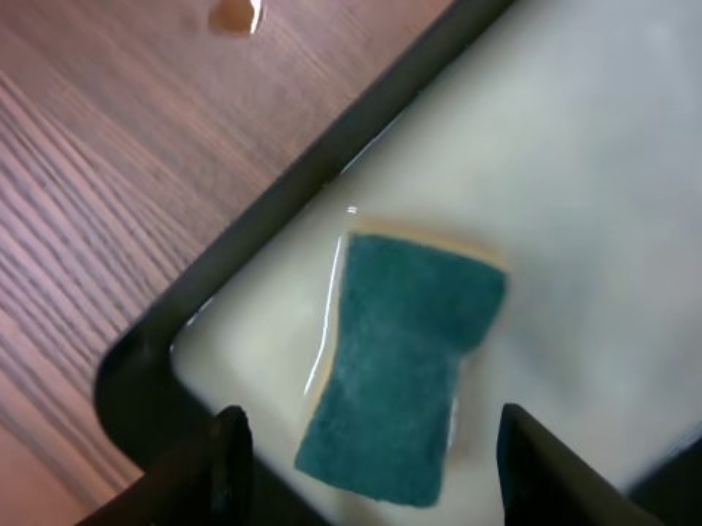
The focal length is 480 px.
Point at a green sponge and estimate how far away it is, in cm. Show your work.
Position in the image: (404, 364)
Endpoints: (365, 495), (431, 233)
Span in pixels = sqrt((431 - 365)^2 + (495 - 233)^2) = 270 px
Real span ≈ 9.5 cm
Distance from the camera = focal length * real span / span in pixels = 480 * 9.5 / 270 = 16.9 cm
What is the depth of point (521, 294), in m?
0.18
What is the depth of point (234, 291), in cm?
18.1
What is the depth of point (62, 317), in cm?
18.9
